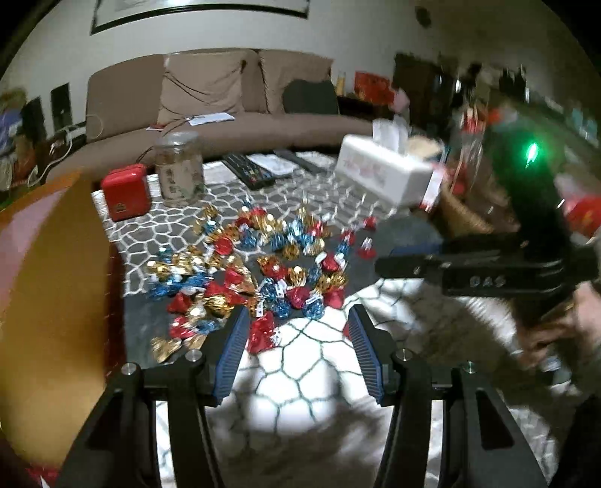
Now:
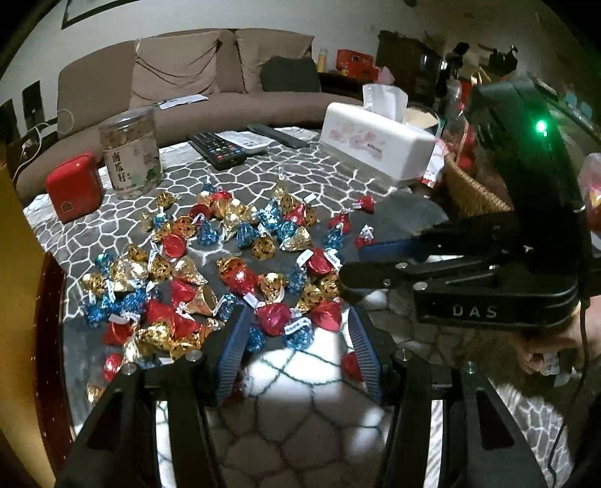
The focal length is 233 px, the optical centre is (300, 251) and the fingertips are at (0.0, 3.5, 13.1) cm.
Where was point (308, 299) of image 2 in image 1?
[322, 285]
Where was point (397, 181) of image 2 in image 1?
[397, 205]
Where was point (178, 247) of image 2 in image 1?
[227, 247]
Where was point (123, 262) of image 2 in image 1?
[185, 254]
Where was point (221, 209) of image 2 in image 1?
[259, 222]
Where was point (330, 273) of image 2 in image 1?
[338, 270]
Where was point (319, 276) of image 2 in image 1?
[330, 271]
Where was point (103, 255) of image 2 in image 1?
[163, 249]
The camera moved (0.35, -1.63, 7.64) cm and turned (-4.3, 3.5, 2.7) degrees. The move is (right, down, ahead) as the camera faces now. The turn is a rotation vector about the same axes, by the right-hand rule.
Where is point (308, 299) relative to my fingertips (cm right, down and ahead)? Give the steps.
In image 1: (322, 285)
Lens distortion: small
Without the rotation = (322, 285) rotated by (4.3, -3.5, -2.7) degrees = (309, 266)
Disparity in y = 266 - 299 = -33 px
Pixels from centre = 266 - 251 = 15 px
Depth = (focal length · move down - pixels from centre · move ahead) / disparity = (233 · (-1.63) - 15 · 7.64) / (-33) = (-379.79 - 114.6) / (-33) = -494.39 / (-33) = 15.0 cm
Right of the camera = (x - centre x) · depth / focal length = (308 - 300) · 15.0 / 233 = 0.5 cm
Down from the camera = (y - centre y) · depth / focal length = (299 - 251) · 15.0 / 233 = 3.1 cm
From the fingertips = (right, down, depth) - fingertips = (0.5, 3.1, 15.0) - (0.0, 3.5, 13.1) = (0.5, -0.4, 1.9) cm
Would closing now pinch that exact spot? no
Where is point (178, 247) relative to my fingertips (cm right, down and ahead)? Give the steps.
In image 1: (227, 247)
Lens distortion: too large to triangulate
Depth ≈ 18.3 cm
Right of the camera ≈ -10.6 cm
Down from the camera ≈ -0.4 cm
From the fingertips = (right, down, depth) - fingertips = (-10.6, -0.4, 18.3) - (0.0, 3.5, 13.1) = (-10.6, -3.9, 5.2) cm
Would closing now pinch that exact spot? no
